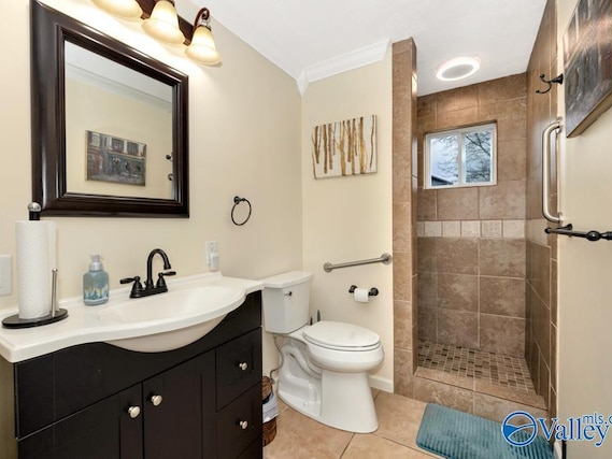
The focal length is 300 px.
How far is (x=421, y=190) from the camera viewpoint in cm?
283

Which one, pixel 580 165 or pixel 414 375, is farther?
pixel 414 375

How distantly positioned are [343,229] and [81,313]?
1697 millimetres

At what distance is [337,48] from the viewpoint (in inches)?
83.3

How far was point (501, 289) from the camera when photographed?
8.31ft

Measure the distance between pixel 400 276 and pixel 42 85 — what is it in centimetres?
204

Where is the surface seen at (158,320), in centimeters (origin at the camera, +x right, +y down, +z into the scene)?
(-44, 27, 86)

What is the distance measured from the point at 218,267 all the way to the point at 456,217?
210 cm

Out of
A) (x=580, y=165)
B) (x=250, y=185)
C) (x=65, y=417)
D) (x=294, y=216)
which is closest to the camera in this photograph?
(x=65, y=417)

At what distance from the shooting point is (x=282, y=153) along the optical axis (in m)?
2.22

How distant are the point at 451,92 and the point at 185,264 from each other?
8.66 feet

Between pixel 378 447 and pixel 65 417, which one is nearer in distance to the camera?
pixel 65 417

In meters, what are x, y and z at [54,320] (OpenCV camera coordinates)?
(-0.75, 0.27, 0.85)

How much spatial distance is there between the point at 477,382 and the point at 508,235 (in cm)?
119

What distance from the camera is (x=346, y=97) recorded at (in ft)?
7.37

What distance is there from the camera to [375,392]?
2.10 meters

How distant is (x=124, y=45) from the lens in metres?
1.22

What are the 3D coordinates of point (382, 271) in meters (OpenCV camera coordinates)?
(0.53, 0.29, 2.13)

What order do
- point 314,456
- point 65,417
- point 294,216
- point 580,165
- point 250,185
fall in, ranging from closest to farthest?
point 65,417, point 580,165, point 314,456, point 250,185, point 294,216

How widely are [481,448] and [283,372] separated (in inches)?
46.2

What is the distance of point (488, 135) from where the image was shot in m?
2.67

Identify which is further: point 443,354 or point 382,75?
point 443,354

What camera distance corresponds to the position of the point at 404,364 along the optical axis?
2.06 meters
